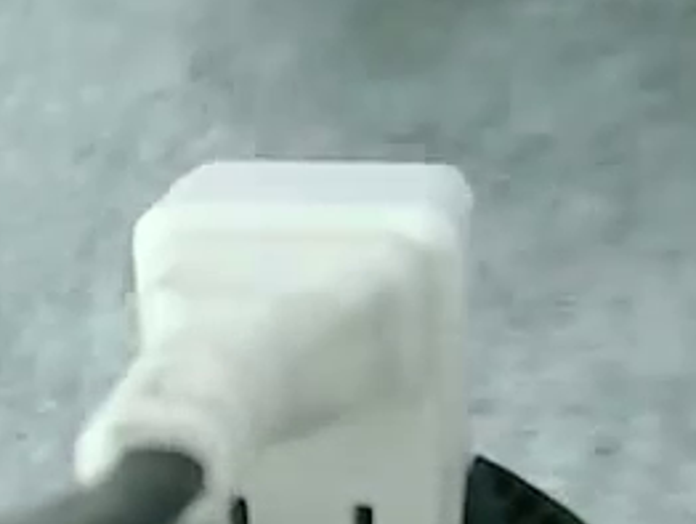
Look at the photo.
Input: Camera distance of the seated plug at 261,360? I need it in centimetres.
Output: I'd estimate 9.5 centimetres.
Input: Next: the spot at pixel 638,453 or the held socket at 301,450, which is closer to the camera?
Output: The held socket at 301,450.
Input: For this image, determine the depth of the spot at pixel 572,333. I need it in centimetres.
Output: It's roughly 23.1 centimetres from the lens.
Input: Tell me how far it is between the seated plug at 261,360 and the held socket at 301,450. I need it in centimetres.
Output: My estimate is 1.4 centimetres.
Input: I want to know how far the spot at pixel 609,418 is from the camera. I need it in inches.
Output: About 9.1 inches.
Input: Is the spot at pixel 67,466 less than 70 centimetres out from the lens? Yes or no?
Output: Yes.
